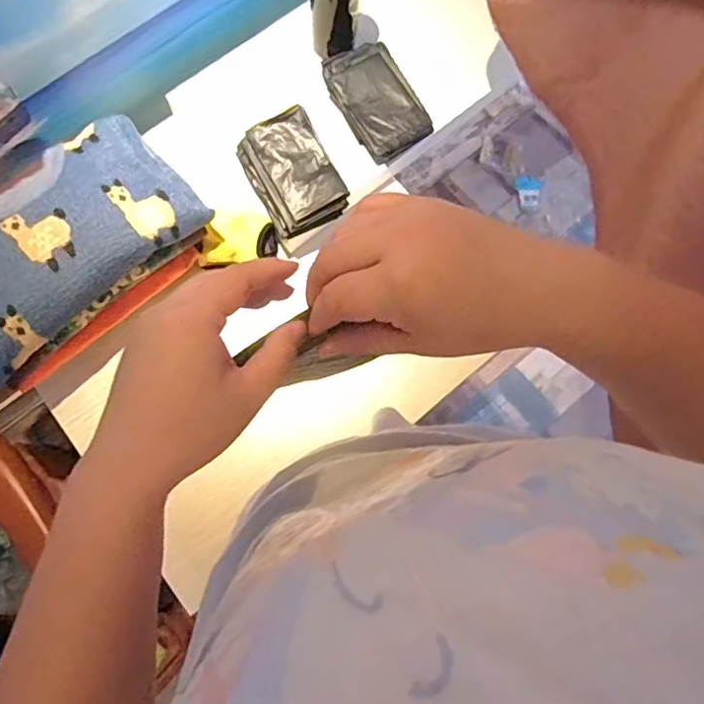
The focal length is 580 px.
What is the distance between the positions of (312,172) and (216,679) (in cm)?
64.1

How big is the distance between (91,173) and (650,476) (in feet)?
2.12

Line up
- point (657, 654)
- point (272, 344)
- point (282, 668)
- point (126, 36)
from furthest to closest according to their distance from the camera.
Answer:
1. point (126, 36)
2. point (272, 344)
3. point (282, 668)
4. point (657, 654)

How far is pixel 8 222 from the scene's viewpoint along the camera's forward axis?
24.48 inches

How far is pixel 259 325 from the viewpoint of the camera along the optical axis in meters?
0.34

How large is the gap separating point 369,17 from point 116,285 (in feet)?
1.78

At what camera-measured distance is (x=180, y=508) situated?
724 mm

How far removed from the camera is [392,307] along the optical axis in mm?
278

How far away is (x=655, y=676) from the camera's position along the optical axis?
0.20 meters

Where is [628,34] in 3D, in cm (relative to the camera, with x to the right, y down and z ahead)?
(30.1, -34.7, 62.6)

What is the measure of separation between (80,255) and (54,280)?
0.04 meters

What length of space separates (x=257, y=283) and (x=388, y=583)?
162 mm

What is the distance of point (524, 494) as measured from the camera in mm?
260

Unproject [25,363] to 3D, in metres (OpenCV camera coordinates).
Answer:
(-0.380, 0.013, 0.648)

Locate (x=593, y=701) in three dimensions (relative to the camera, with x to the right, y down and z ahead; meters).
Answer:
(0.076, 0.110, 0.199)

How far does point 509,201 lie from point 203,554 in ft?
4.44

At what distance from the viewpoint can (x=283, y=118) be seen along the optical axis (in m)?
0.75

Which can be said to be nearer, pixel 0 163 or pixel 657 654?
pixel 657 654

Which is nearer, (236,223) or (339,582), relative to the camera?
(339,582)

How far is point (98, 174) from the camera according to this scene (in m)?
0.66

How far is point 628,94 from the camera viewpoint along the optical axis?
0.69 meters

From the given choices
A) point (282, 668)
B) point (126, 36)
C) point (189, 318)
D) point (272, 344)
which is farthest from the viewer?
point (126, 36)

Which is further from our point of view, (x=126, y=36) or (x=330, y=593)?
(x=126, y=36)
